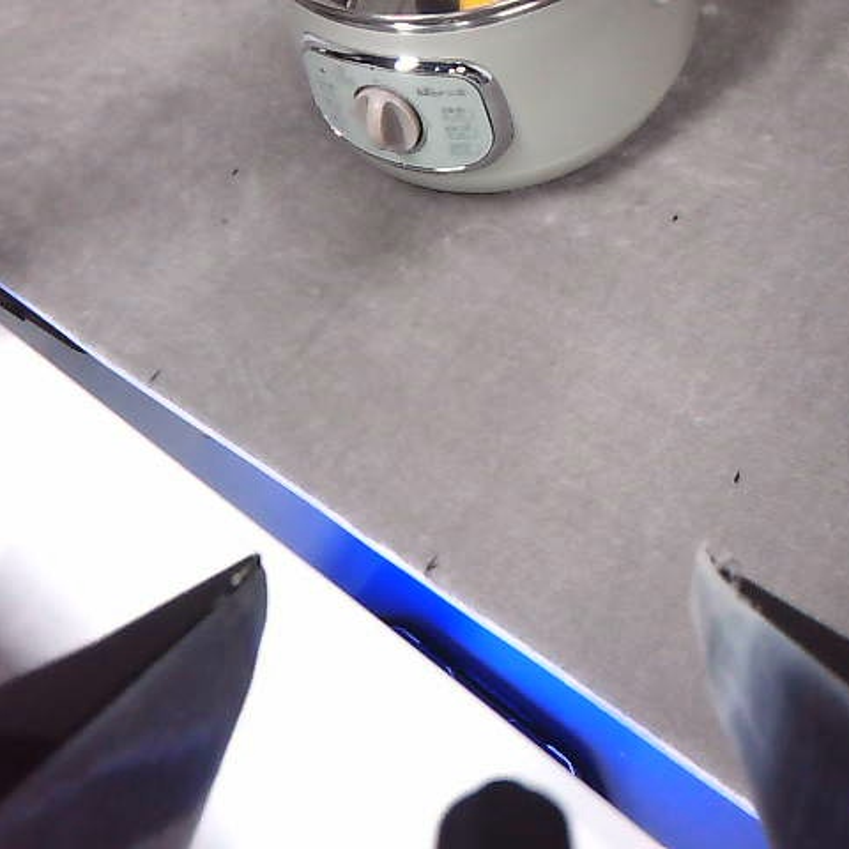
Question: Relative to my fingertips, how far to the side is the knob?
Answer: left: 5.1 cm

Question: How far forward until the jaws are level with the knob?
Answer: approximately 33.3 cm

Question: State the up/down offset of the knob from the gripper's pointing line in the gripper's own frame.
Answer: up: 6.4 cm

